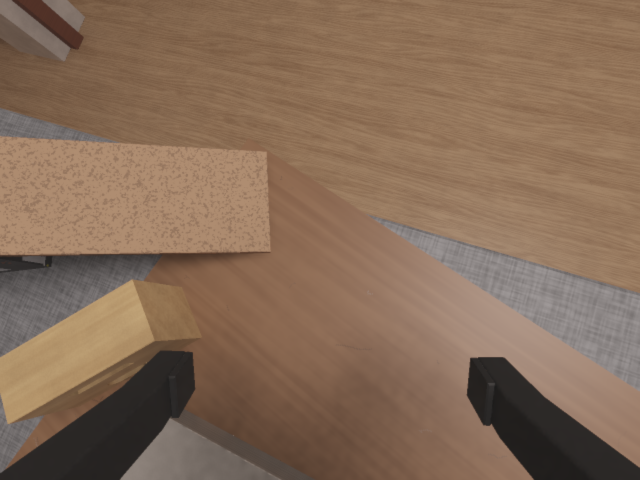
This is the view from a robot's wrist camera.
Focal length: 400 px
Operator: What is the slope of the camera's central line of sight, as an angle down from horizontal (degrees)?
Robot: 73
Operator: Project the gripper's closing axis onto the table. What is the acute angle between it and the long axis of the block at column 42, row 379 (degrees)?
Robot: 29
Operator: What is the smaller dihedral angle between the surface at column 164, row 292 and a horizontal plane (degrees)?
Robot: 90
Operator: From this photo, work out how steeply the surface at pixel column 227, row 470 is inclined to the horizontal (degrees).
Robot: 0
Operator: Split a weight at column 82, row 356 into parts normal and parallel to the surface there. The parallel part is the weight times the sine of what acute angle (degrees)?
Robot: 0
